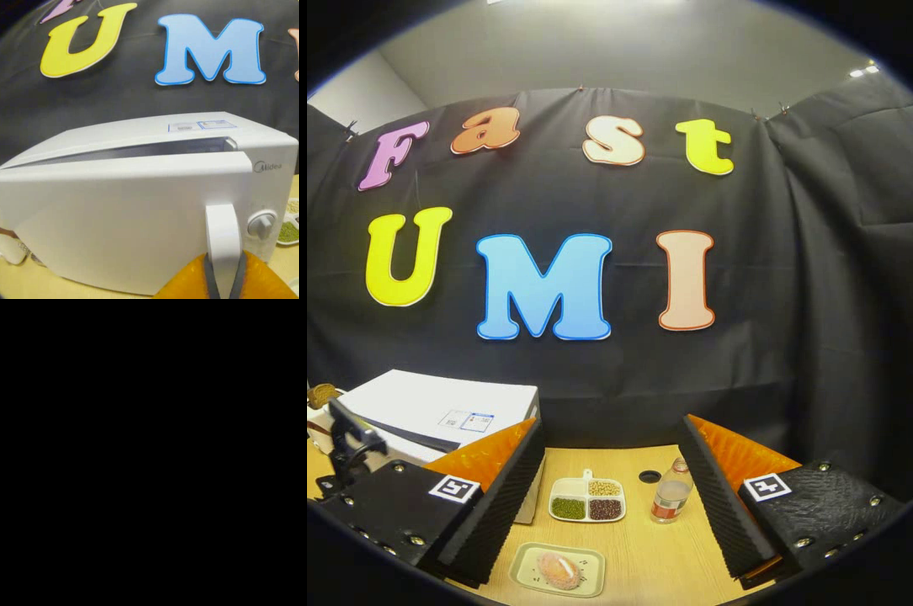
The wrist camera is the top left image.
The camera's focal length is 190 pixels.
Work out how far the point at 148,86 is from the camera's viewpoint. Measure in millimeters.
Answer: 539
Please report the distance between the lens and the white microwave oven seen at 142,203. Measure in millimeters.
Answer: 139
Looking at this photo, is the point at 200,38 farther from the camera than the point at 293,246?
Answer: yes
